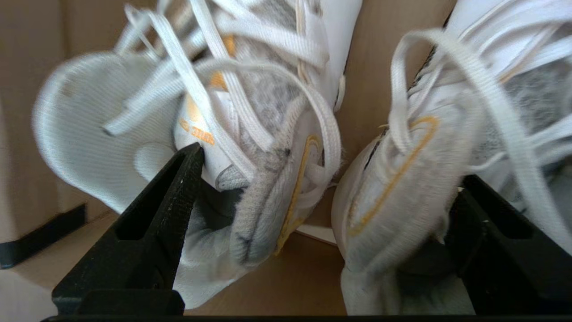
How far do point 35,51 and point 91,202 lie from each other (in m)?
0.094

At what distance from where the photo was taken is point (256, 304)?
5.85 inches

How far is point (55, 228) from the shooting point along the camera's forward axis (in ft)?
0.543

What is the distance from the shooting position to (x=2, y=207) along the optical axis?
0.142m

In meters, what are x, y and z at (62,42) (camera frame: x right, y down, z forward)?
(-0.113, -0.060, 0.143)

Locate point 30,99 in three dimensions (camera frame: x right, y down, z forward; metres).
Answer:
(-0.124, -0.030, 0.138)

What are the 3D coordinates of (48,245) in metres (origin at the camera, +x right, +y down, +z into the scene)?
(-0.135, 0.047, 0.160)

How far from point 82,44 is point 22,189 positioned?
3.23 inches

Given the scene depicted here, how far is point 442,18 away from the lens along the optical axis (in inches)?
5.61

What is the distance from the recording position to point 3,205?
0.142 m

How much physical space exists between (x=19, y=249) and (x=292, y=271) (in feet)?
0.481

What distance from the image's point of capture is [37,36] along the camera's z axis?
132 mm

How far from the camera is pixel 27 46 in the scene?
129 mm

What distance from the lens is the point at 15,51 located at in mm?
126

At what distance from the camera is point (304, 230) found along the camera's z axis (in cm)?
20.4
